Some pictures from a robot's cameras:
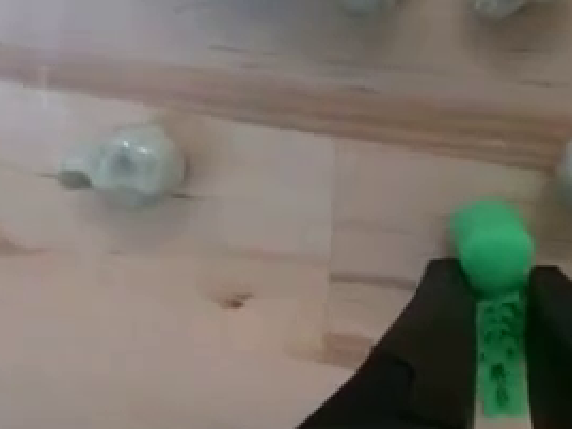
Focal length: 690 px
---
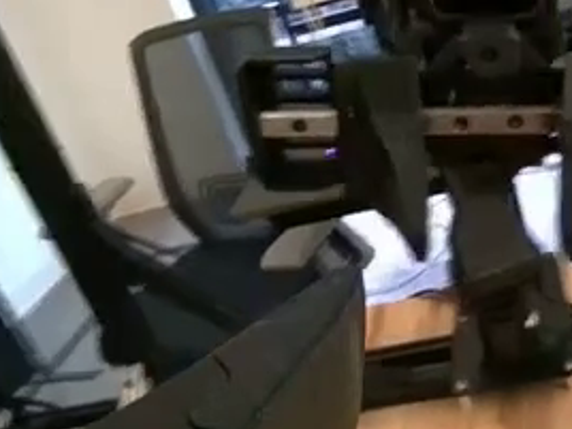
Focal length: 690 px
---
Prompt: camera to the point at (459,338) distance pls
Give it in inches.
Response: The point at (459,338) sits about 27.5 inches away.

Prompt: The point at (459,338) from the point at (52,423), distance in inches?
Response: About 19.2 inches apart.

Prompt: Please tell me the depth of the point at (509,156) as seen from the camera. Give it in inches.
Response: About 10.3 inches from the camera.

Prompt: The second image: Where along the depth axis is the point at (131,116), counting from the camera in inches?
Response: 148.4 inches, roughly.

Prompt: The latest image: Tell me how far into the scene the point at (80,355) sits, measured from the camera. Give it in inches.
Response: About 116.7 inches from the camera.

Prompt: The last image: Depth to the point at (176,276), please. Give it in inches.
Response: Somewhere near 27.4 inches.

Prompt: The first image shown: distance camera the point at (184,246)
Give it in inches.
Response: Around 4.9 inches.

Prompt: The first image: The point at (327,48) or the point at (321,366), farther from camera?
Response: The point at (321,366), by depth.

